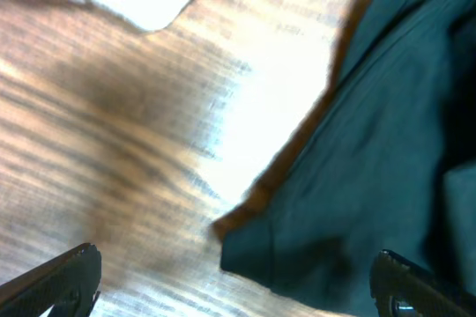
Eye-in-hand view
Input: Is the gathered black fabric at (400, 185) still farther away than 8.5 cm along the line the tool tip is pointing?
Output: nope
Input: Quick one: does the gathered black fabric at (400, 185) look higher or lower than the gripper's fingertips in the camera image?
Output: higher
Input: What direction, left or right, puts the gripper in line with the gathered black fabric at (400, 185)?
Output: right
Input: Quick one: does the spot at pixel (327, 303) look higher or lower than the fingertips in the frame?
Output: lower
